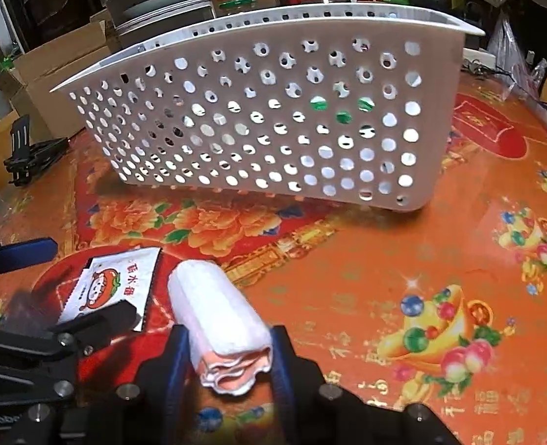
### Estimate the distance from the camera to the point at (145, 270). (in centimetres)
about 17.8 centimeters

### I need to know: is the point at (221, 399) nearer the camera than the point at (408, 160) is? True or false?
true

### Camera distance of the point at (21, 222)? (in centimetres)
about 28.0 centimeters

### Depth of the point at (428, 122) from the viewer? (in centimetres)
about 13.0 centimeters

